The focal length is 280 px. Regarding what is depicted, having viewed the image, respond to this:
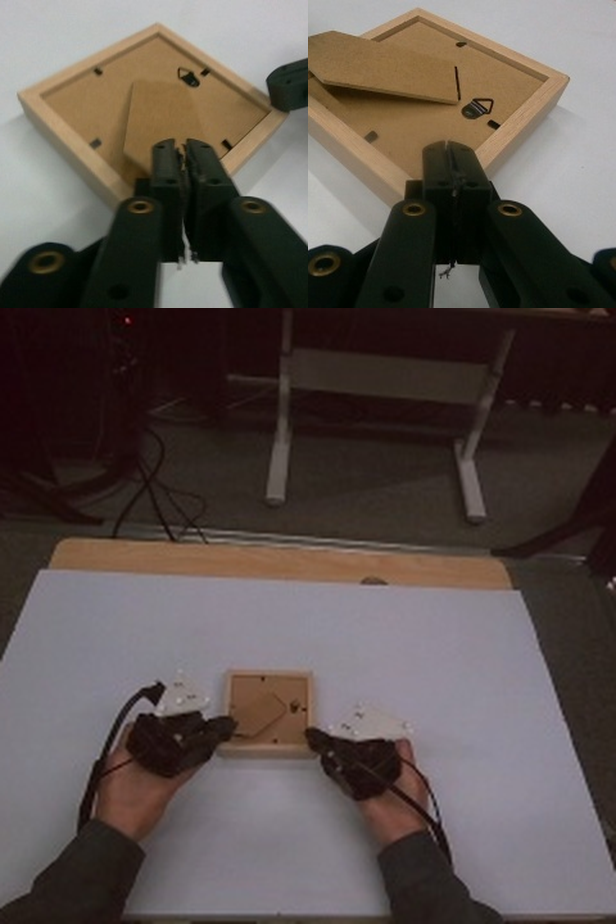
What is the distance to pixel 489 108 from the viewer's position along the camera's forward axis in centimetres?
14.9

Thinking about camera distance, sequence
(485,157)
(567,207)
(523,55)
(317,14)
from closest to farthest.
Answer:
(485,157)
(567,207)
(523,55)
(317,14)

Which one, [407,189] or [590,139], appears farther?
[590,139]

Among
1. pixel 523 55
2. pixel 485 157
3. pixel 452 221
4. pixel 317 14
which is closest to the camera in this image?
pixel 452 221

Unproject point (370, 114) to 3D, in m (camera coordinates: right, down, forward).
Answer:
(-0.047, -0.020, 0.137)

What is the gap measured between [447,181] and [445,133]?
61 mm

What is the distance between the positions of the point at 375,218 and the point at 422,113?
0.058 meters

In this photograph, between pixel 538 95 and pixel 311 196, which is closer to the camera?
pixel 311 196

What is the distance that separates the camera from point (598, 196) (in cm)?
15.8

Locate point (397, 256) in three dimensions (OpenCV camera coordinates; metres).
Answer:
(-0.013, 0.020, 0.054)

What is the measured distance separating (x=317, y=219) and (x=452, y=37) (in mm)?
141

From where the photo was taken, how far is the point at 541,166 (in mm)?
166

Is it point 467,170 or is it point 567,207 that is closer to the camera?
point 467,170

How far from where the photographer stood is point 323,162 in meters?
0.146

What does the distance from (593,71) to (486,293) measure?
0.207 meters

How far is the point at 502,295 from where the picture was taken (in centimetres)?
6.7

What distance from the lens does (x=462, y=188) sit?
0.074 metres

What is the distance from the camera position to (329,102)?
0.138m

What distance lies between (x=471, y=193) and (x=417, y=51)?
0.424 feet

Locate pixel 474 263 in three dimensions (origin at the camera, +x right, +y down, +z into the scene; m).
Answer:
(0.003, 0.031, 0.080)

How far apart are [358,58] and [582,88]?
15.8cm

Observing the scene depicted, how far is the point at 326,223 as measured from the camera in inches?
4.93

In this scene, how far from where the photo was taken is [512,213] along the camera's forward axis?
0.073 m
